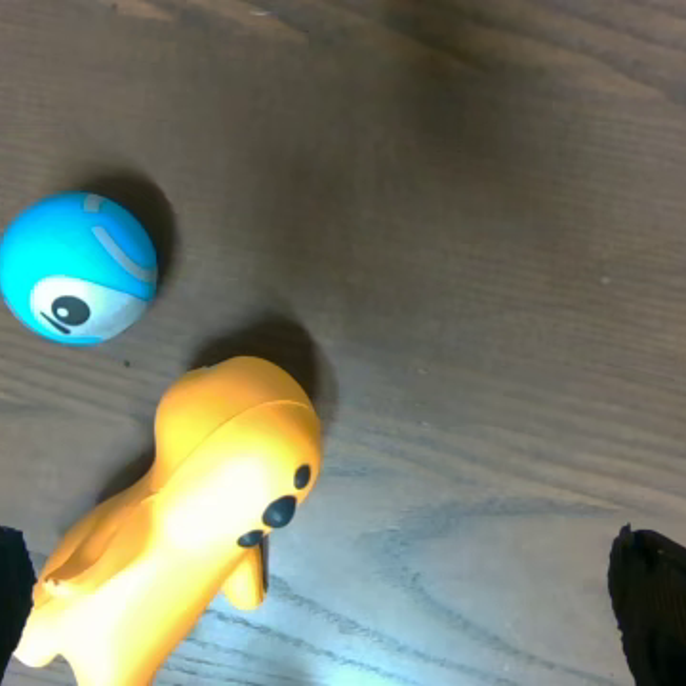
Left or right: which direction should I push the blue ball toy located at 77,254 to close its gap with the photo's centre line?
right
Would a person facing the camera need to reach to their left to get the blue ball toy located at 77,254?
no
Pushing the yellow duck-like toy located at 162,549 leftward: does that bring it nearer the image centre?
no
